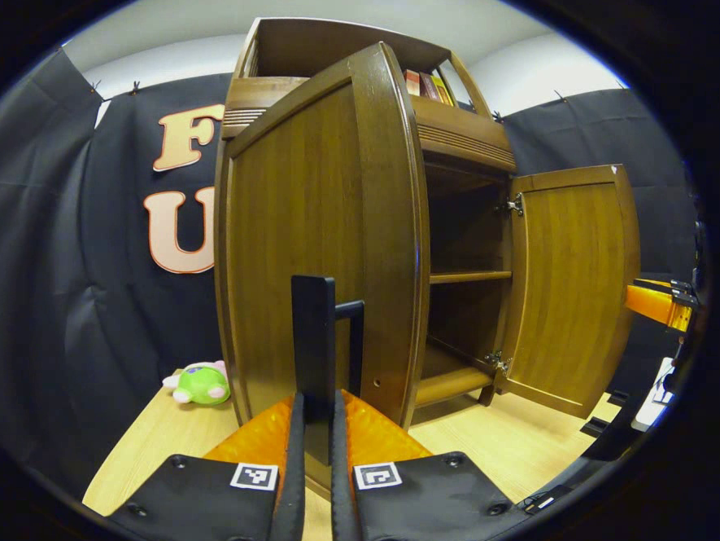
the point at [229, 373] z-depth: 332 millimetres
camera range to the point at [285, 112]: 207 millimetres
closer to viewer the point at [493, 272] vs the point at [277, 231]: the point at [277, 231]
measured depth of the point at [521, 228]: 448 millimetres
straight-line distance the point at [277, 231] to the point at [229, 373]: 271 millimetres
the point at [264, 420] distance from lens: 97 millimetres
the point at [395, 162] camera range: 133 millimetres
